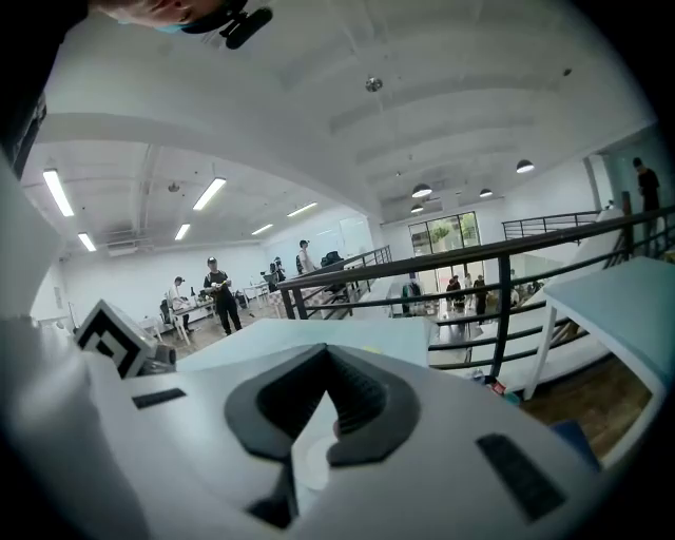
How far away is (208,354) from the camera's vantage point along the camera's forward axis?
699 mm

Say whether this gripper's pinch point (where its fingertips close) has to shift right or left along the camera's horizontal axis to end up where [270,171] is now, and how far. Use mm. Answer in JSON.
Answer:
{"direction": "left", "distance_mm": 604}

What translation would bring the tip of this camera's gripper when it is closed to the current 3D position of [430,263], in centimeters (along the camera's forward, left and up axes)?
(65.5, -54.4, 8.6)

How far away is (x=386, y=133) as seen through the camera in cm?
265.1

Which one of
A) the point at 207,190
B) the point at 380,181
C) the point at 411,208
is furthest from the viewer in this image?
the point at 411,208

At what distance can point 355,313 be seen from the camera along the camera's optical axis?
2.533 meters

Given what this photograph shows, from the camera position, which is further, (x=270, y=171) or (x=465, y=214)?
(x=465, y=214)

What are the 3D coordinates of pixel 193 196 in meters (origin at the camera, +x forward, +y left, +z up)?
(2.988, 3.310, 1.774)

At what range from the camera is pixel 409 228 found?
543.2 centimetres

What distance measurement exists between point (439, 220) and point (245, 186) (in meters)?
6.305

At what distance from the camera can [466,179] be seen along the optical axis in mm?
4284

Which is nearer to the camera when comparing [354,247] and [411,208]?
[354,247]

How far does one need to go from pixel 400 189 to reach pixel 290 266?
481.2cm

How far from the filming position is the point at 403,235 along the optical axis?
216.90 inches

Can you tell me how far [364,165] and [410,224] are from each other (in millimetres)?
2903

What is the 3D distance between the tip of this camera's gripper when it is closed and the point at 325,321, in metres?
0.872

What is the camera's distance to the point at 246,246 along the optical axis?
5493 millimetres

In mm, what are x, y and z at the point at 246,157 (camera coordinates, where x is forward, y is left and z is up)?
(1127, 721, 971)

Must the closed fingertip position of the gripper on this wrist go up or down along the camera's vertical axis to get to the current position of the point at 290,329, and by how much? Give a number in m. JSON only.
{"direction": "down", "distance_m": 0.312}

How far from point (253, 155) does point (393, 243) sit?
5.477 metres

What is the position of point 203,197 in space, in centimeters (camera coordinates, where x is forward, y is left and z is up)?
(232.9, 231.5, 131.5)

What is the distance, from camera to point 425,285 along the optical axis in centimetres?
567.0

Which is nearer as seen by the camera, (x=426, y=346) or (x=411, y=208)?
(x=426, y=346)

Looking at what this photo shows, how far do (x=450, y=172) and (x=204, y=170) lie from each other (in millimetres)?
7028

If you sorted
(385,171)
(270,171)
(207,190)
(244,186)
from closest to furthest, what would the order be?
1. (270,171)
2. (207,190)
3. (244,186)
4. (385,171)

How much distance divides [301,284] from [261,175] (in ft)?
11.219

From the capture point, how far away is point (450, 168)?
3949 millimetres
